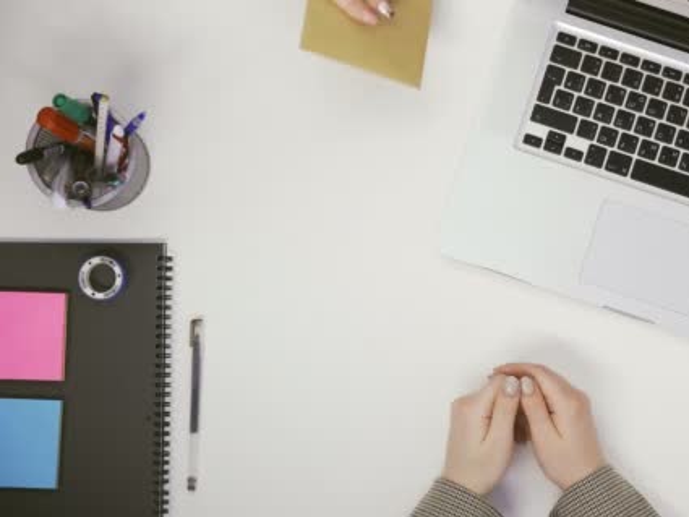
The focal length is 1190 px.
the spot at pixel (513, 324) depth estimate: 1019 mm
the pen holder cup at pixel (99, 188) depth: 989 mm
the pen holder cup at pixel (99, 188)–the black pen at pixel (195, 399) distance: 197 mm
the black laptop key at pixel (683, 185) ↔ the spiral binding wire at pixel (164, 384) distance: 477 mm
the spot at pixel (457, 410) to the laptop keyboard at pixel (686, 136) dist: 299 mm
